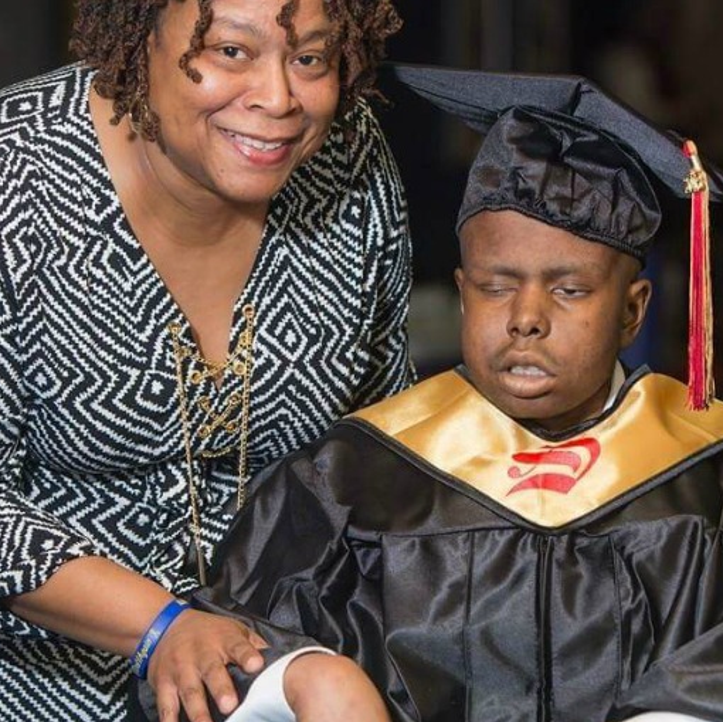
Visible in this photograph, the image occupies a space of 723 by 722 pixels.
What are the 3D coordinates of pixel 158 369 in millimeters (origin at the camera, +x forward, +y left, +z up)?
(2533, 245, -10)

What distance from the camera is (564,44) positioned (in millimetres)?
14958

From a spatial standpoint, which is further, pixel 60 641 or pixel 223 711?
pixel 60 641

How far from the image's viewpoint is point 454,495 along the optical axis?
2462 millimetres

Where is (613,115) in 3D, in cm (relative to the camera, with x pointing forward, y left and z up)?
(241, -29, 28)

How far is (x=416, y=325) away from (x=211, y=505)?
10.3 feet

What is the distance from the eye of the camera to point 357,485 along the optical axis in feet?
8.18

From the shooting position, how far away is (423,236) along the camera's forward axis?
9.86 metres

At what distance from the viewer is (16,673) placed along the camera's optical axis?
261cm

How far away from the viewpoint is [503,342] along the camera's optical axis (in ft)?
7.95

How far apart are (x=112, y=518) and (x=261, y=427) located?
0.22 m

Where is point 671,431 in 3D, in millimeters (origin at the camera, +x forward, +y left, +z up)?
(2474, -366, -84)

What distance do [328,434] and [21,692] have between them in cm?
50

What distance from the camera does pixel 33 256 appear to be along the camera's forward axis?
96.5 inches

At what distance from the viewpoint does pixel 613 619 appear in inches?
93.4

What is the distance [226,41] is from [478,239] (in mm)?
381

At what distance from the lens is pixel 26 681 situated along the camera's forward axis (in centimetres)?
261

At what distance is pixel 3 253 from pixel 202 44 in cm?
35

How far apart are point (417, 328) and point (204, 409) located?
325 cm
